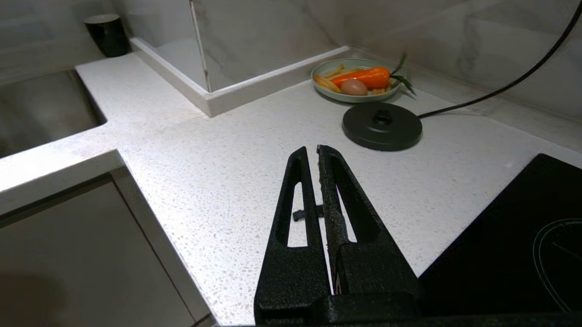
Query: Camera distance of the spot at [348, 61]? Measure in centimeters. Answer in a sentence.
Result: The distance between the lens and the spot at [348, 61] is 72.4 cm.
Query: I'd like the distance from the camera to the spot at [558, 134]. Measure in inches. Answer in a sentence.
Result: From where the picture was taken, the spot at [558, 134] is about 19.4 in away.
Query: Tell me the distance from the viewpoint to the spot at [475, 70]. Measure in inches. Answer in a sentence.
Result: The spot at [475, 70] lies at roughly 22.4 in from the camera.
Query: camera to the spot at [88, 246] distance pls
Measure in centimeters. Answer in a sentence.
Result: The estimated depth of the spot at [88, 246] from the camera is 59.6 cm.
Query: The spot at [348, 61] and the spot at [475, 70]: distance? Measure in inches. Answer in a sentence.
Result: The straight-line distance between the spot at [348, 61] and the spot at [475, 70] is 10.7 in.
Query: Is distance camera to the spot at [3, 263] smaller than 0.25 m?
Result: nope
